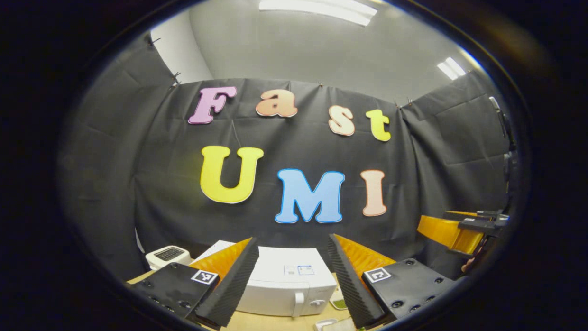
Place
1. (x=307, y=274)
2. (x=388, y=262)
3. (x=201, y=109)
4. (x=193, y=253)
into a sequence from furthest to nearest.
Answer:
(x=201, y=109), (x=193, y=253), (x=307, y=274), (x=388, y=262)

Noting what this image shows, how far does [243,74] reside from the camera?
6.483 ft

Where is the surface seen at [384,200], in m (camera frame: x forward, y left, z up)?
(0.780, -0.552, -0.234)

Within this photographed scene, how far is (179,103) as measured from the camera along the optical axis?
758 mm

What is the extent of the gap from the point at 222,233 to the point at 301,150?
64.5 cm

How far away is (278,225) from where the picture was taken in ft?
2.30

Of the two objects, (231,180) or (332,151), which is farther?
(332,151)

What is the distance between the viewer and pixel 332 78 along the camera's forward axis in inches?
76.58

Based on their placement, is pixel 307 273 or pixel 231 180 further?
pixel 231 180

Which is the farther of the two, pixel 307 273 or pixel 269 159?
pixel 269 159

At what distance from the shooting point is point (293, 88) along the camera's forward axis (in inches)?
35.62

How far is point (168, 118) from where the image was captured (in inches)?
28.16

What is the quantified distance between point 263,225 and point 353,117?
906 millimetres

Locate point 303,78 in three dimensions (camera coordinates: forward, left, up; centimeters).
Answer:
(202.8, -15.4, 156.1)

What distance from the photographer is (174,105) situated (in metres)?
0.75

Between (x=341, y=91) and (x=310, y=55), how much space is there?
1.29 m

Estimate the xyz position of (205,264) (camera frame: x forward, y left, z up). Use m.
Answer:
(0.076, 0.066, -0.084)

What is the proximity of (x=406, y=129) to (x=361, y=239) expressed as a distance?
0.96m

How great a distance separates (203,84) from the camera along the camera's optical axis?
83.0cm

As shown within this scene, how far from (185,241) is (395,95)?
328.0 centimetres

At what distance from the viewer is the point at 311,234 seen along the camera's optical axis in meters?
0.70

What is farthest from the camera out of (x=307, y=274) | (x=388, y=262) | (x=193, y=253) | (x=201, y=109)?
(x=201, y=109)

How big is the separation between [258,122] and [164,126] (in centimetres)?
66.2
